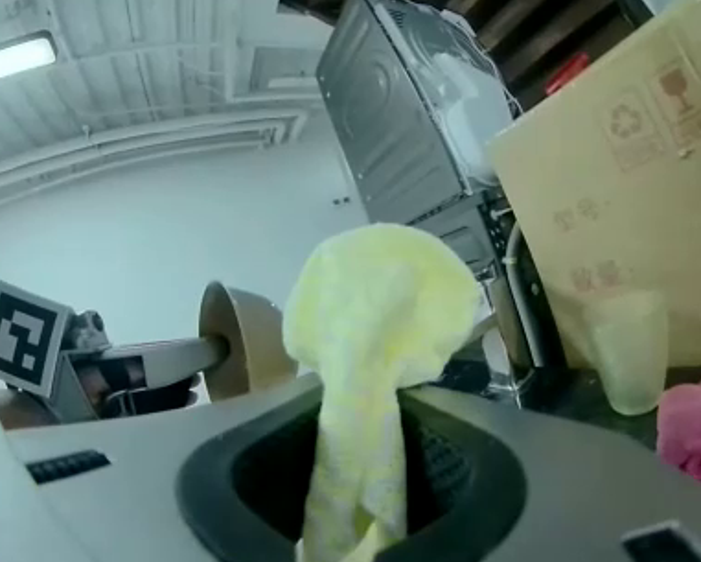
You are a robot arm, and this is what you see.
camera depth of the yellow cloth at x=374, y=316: 0.094 m.
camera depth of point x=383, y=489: 0.084 m.
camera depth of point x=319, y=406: 0.088 m.
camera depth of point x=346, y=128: 0.950 m.
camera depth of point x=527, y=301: 0.610 m.
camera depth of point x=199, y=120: 1.677 m.
